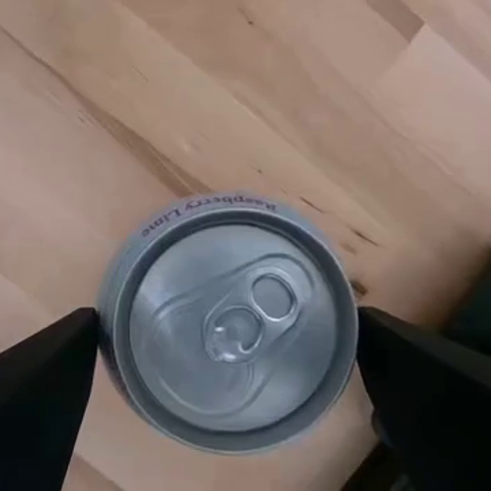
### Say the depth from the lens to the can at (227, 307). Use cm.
9.6 cm

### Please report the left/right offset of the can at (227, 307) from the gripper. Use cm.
0.2 cm left

